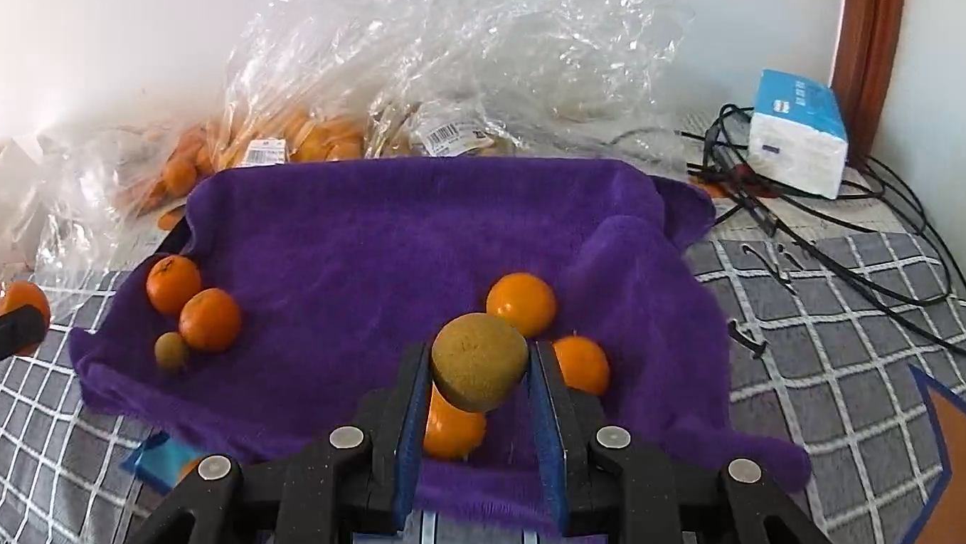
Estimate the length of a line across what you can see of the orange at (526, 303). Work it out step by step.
Real size ~ 3.3 cm
Edges: (495, 283), (551, 320)
Size in pixels = sqrt((551 - 495)**2 + (320 - 283)**2) = 67 px
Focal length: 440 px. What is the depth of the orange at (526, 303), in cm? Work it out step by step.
Depth = focal length * real size / size in pixels = 440 * 3.3 / 67 = 21.7 cm
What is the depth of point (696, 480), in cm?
6.6
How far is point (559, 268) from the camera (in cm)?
25.1
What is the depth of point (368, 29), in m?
0.352
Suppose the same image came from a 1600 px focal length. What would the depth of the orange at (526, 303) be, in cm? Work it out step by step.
Depth = focal length * real size / size in pixels = 1600 * 3.3 / 67 = 78.8 cm
